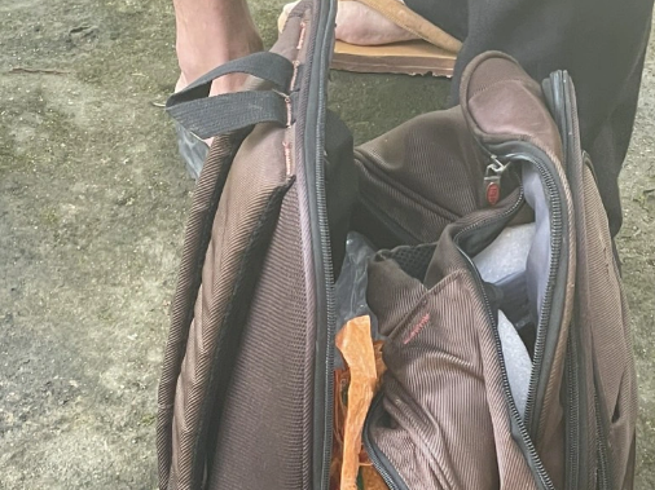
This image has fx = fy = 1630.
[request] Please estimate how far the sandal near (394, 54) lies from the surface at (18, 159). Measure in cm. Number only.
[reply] 31.9
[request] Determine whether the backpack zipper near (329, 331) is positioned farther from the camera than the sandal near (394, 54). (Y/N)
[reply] N.
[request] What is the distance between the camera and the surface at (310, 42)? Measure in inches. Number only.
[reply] 35.7
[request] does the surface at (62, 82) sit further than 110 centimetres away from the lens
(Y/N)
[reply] Y.
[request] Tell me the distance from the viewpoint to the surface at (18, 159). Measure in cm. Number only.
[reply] 126.4
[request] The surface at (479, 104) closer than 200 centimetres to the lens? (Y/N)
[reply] Y.
